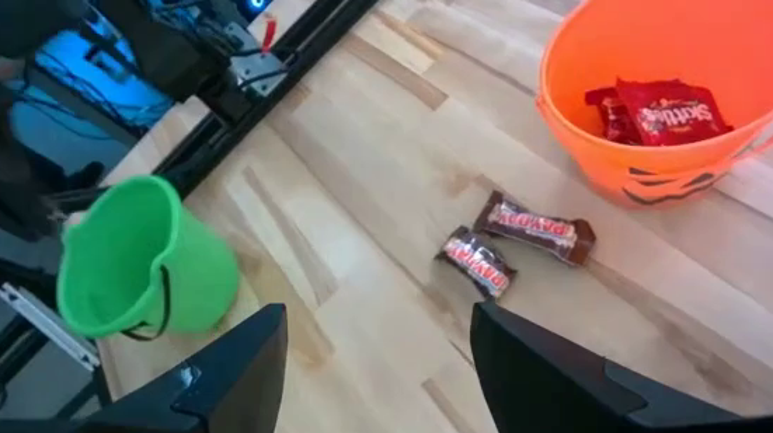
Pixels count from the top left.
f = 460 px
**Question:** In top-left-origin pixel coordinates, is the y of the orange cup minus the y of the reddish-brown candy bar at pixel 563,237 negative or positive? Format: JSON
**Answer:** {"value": "negative"}

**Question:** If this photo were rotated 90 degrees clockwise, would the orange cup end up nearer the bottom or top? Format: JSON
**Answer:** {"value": "bottom"}

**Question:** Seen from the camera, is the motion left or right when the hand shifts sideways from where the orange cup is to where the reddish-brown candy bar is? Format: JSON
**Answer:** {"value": "left"}

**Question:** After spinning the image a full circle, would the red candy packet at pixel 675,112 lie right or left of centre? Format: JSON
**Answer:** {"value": "right"}

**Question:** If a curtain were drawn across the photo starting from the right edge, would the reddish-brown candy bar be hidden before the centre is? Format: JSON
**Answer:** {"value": "yes"}

